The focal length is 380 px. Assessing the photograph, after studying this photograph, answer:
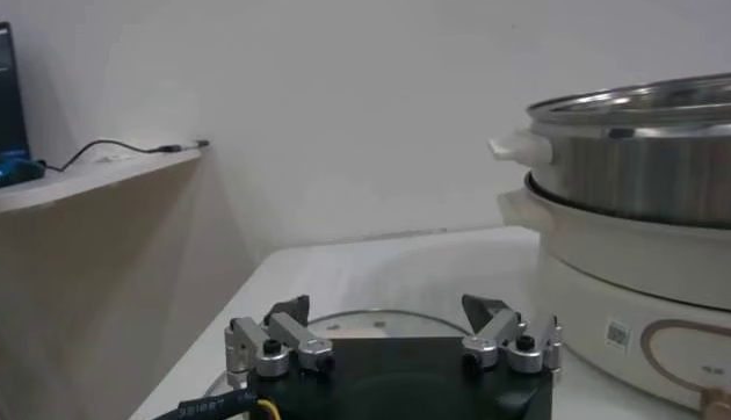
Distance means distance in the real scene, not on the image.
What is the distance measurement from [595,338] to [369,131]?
0.464 m

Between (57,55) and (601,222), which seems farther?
(57,55)

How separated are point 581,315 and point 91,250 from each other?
905mm

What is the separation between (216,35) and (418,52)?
345 mm

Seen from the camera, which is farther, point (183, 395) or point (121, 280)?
point (121, 280)

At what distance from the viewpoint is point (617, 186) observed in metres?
0.262

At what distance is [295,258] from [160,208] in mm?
305

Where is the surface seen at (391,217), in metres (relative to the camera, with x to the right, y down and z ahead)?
(0.047, 0.014, 0.696)

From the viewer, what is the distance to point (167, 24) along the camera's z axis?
25.85 inches

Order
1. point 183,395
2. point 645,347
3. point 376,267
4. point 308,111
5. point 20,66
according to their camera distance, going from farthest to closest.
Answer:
point 20,66 > point 308,111 > point 376,267 > point 183,395 > point 645,347

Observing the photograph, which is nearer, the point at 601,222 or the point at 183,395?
the point at 601,222

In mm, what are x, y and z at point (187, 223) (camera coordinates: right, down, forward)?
(-354, 26, 756)

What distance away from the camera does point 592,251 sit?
0.293 metres

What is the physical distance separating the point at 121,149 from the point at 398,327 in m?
0.583

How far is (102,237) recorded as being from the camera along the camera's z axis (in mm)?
789

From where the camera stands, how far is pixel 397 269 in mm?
573

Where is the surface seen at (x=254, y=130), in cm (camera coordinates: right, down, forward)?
(-20.0, -14.3, 68.7)

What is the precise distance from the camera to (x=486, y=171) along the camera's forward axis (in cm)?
65.1

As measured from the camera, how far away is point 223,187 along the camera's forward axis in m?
0.725

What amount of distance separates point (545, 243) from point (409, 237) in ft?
1.138

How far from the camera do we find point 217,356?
426 millimetres

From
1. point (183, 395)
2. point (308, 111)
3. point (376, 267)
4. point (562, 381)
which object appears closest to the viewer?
point (562, 381)

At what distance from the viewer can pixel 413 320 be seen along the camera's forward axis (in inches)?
17.01
